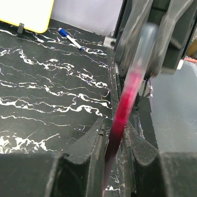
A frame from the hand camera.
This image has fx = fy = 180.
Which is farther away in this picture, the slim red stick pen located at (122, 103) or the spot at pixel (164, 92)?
spot at pixel (164, 92)
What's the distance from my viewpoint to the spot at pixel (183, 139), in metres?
0.617
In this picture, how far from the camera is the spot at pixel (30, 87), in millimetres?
497
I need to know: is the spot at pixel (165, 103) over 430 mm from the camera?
Yes
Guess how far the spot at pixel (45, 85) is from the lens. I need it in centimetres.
51.9
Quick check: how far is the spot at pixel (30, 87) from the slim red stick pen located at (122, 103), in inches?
17.2
